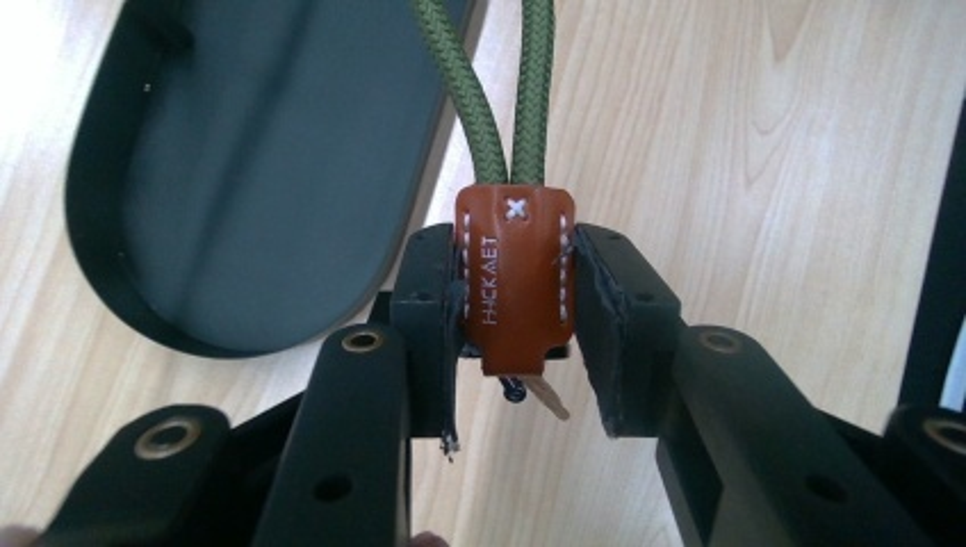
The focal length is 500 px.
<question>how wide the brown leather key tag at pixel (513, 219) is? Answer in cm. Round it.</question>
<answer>Just about 2cm.</answer>
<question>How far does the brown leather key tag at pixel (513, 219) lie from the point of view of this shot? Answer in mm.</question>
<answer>About 95mm from the camera.</answer>
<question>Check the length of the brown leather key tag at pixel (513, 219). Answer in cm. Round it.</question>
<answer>That's around 4cm.</answer>
